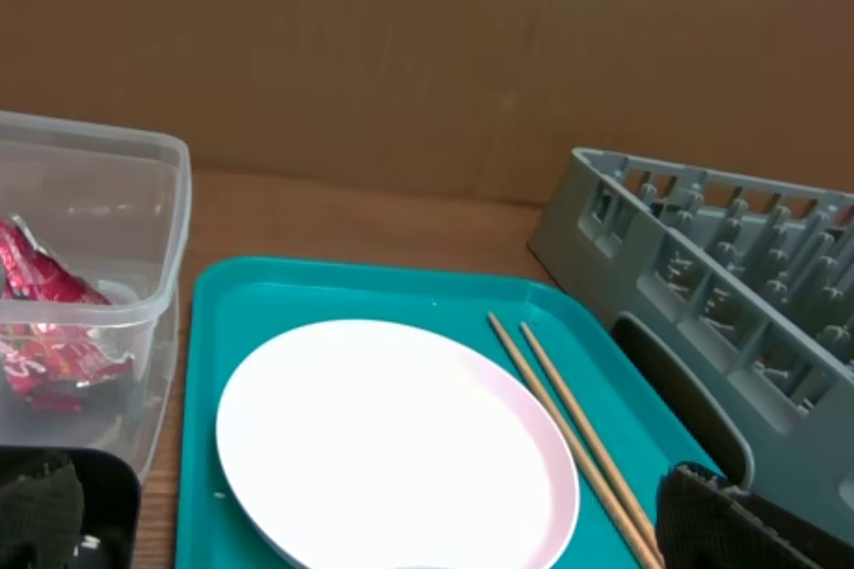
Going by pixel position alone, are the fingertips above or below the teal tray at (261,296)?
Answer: Below.
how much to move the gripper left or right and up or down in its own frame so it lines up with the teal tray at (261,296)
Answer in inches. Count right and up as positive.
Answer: (-3.0, -5.1)
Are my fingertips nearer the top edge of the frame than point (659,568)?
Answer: Yes.
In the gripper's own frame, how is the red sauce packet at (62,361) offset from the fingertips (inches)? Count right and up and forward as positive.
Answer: (-4.5, -2.2, 4.6)
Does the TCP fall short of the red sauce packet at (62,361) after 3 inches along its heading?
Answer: Yes.
